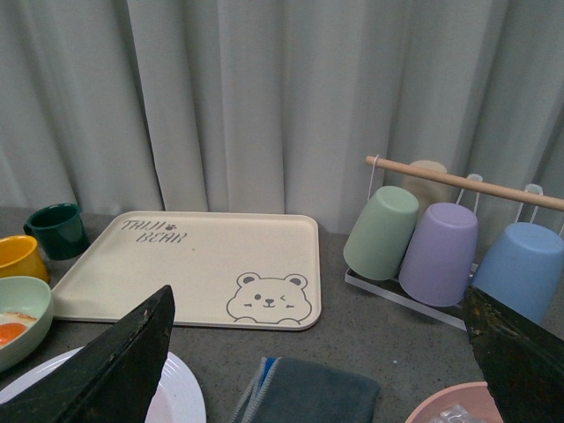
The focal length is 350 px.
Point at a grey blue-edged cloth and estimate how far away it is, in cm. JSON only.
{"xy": [308, 391], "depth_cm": 35.6}
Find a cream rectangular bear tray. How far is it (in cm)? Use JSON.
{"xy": [212, 265], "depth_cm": 55.0}
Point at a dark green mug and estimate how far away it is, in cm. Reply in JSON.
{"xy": [57, 231], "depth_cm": 54.1}
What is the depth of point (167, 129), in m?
0.56
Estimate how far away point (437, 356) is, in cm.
41.0
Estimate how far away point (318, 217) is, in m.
0.64
